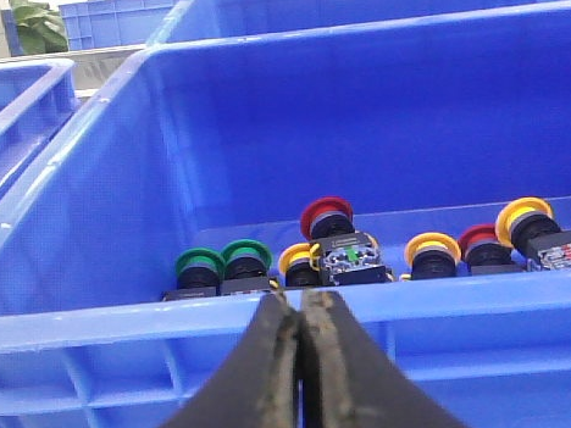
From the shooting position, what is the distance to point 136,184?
37.2cm

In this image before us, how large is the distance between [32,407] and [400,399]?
147 mm

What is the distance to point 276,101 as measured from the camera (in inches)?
17.60

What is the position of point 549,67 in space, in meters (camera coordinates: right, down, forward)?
(0.193, -0.107, 0.437)

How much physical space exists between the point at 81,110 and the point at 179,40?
220 mm

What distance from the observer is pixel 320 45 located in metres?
0.43

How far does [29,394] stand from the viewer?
18.6 centimetres

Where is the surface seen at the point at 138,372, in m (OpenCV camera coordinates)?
(-0.043, 0.047, 0.181)

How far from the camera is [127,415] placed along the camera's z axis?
189 mm

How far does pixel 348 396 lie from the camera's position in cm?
7.6

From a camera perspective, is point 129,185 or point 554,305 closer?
point 554,305

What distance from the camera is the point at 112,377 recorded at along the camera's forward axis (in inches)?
7.17

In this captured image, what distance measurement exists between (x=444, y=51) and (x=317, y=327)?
0.38 meters

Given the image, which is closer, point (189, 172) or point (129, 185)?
point (129, 185)

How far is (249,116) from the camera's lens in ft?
1.49

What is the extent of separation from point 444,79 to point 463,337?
1.001 feet

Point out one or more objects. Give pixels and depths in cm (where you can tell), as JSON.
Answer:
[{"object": "dark red domed button", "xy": [327, 215], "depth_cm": 39.9}, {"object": "blue plastic crate", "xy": [54, 310]}]

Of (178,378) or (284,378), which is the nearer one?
(284,378)
